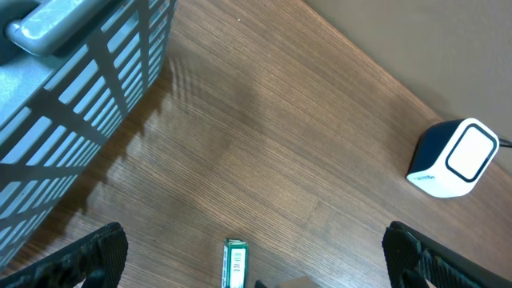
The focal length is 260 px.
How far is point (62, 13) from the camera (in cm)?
9.9
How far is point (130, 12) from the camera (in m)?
0.143
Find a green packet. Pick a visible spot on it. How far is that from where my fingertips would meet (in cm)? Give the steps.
Where the fingertips would meet: pixel (253, 236), depth ≈ 9.5 cm
Green packet: pixel (235, 263), depth ≈ 31.8 cm
Forward = object depth − fingertip depth = 31.8 − 9.5 = 22.3 cm
Right of the fingertips ≈ -2.5 cm
Down from the fingertips ≈ 11.2 cm
Straight-line distance = √(forward² + right² + down²) = √(22.3² + (-2.5)² + 11.2²) = 25.1 cm
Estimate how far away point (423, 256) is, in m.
0.074
